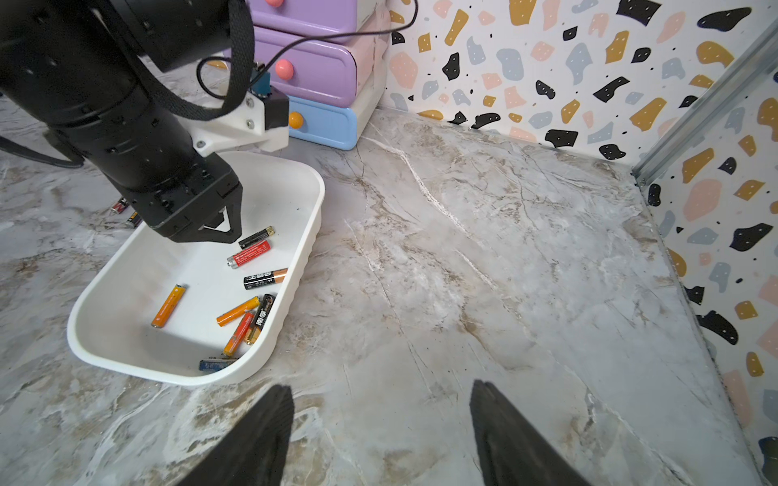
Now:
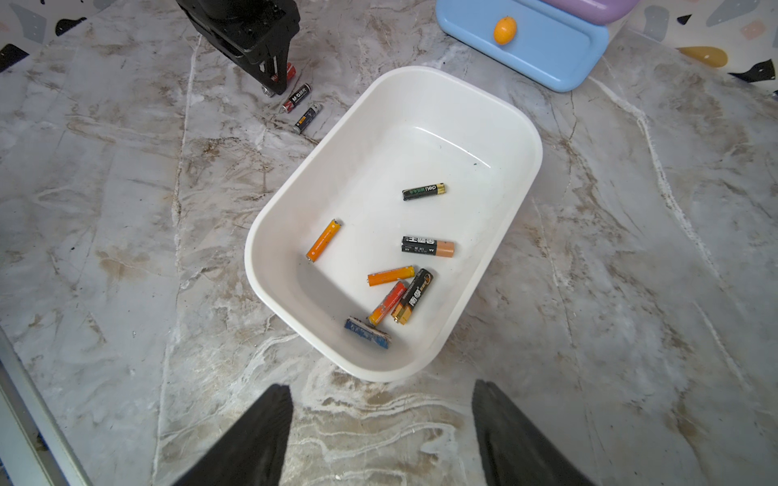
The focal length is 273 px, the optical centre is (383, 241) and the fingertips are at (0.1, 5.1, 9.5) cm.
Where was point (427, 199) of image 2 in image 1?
[261, 243]
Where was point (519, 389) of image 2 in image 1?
[361, 352]
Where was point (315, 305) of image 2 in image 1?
[167, 364]
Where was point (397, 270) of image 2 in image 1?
[243, 304]
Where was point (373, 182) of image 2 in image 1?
[213, 245]
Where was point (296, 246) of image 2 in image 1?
[138, 320]
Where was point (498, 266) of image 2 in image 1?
[329, 273]
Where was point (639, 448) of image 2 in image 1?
[446, 353]
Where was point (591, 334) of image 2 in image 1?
[401, 293]
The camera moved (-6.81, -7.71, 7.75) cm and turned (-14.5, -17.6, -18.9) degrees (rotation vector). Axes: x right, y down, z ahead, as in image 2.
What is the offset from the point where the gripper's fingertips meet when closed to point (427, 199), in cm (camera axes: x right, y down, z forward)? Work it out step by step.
Match in image 1: (261, 243)
Lens distortion: small
Without the rotation = (261, 243) rotated by (14.5, 17.6, 18.9) degrees = (365, 151)
Parallax in x = 365 − 427 = -62 px
Pixels from centre = 365 − 383 = -18 px
Depth = (focal length × move right − pixels from centre × move ahead) / parallax = (273 × (-6.81) − (-18) × 7.75) / (-62) = (-1859.13 − (-139.5)) / (-62) = -1719.63 / (-62) = 27.7 cm
Right of the camera ≈ 4.4 cm
Down from the camera ≈ -3.9 cm
From the fingertips = (right, down, depth) − fingertips = (4.4, -3.9, 27.7) − (0.1, 5.1, 9.5) = (4.3, -9.0, 18.2) cm
Between the fingers? no
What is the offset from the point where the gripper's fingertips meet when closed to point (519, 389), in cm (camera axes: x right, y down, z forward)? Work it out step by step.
Match in image 1: (361, 352)
Lens distortion: small
Without the rotation = (361, 352) rotated by (14.5, 17.6, 18.9) degrees = (421, 280)
Parallax in y = 280 − 389 = -109 px
Pixels from centre = 280 − 241 = 39 px
Depth = (focal length × move down − pixels from centre × move ahead) / parallax = (273 × (-7.71) − 39 × 7.75) / (-109) = (-2104.83 − 302.25) / (-109) = -2407.08 / (-109) = 22.1 cm
Right of the camera ≈ 11.1 cm
Down from the camera ≈ 11.2 cm
From the fingertips = (right, down, depth) − fingertips = (11.1, 11.2, 22.1) − (0.1, 5.1, 9.5) = (11.0, 6.1, 12.6) cm
Between the fingers? no
